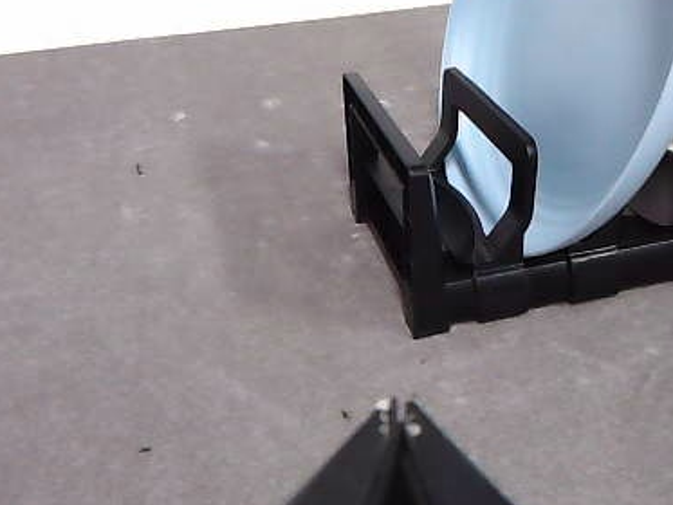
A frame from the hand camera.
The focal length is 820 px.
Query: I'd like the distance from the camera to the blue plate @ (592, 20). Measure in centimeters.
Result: 35.5 centimeters
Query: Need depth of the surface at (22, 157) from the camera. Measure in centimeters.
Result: 52.9 centimeters
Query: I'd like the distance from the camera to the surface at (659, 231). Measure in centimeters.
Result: 35.8 centimeters
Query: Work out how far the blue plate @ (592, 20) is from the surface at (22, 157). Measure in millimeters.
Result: 356 millimeters
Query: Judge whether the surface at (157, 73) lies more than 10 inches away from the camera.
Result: yes
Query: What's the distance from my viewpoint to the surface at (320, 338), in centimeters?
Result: 34.8 centimeters
